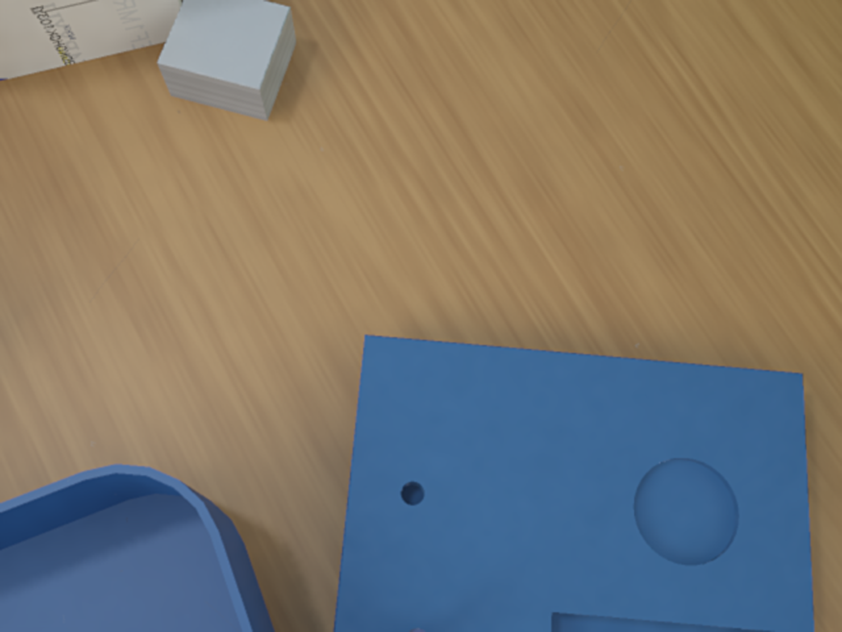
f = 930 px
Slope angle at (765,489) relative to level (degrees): 0
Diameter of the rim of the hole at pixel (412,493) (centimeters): 0.7
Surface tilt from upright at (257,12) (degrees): 90
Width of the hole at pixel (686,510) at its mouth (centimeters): 3.2
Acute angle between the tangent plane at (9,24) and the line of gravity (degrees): 0
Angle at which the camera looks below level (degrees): 72
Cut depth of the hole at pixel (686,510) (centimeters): 0.3
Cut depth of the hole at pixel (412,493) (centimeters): 0.8
